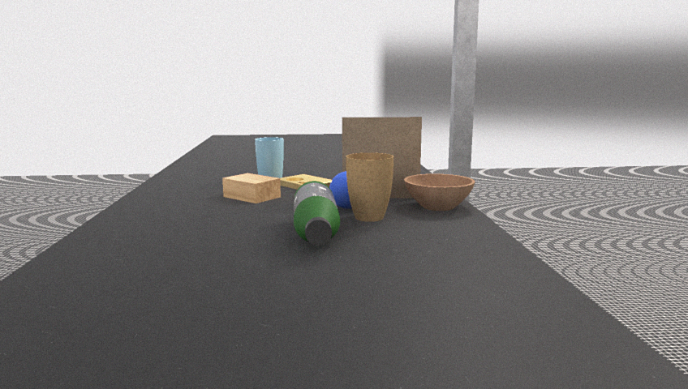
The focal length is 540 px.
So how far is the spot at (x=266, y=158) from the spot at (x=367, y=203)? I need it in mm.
325 millimetres.

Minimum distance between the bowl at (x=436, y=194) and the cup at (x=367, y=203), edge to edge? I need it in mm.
42 millimetres.

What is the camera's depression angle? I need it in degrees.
13°.

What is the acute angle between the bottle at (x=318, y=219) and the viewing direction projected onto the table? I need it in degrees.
5°.

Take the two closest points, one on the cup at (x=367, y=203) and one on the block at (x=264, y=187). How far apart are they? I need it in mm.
164 millimetres.

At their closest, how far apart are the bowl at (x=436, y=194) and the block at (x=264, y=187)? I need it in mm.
208 millimetres.

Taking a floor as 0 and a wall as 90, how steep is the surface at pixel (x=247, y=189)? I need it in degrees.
90°.

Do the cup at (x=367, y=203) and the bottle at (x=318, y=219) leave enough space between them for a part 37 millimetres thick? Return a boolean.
False

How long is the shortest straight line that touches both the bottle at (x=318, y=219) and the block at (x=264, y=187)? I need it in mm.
123 millimetres.

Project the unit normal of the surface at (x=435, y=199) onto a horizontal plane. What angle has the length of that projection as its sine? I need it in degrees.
54°.

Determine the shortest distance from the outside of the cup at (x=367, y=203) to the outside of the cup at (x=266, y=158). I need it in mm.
264 millimetres.

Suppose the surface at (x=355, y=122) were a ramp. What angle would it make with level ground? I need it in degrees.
90°.

